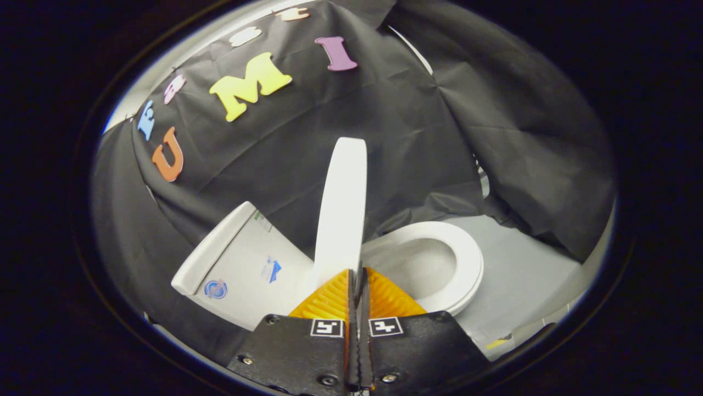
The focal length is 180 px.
**The spot at pixel [484, 221] is how far from the camera, in centimetres? Just the number.**
86

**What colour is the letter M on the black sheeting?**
Yellow.

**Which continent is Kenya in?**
Kenya is in Africa.

**Tell me the distance between the white tank near [241, 264] and the spot at pixel [383, 319]. Report lengths in centimetres. Just the number.**
37

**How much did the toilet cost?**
The photo doesn't show what it cost.

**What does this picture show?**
A fisheye view from a gripper shows a white toilet with its lid raised, in front of black sheeting decorated with colourful letters.

**Compared with the white tank near [241, 264], is the spot at pixel [383, 319] farther from the camera? Return a boolean.**
False

**What depth would a depth sensor at the camera report for the spot at pixel [273, 209], in centimetres? Just the number.**
96

